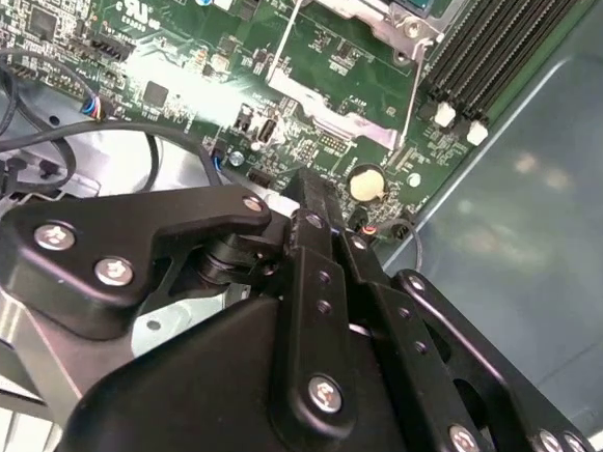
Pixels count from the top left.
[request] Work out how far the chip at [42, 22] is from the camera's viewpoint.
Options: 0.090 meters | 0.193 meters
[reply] 0.193 meters
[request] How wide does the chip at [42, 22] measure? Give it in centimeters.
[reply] 1.2 centimeters.
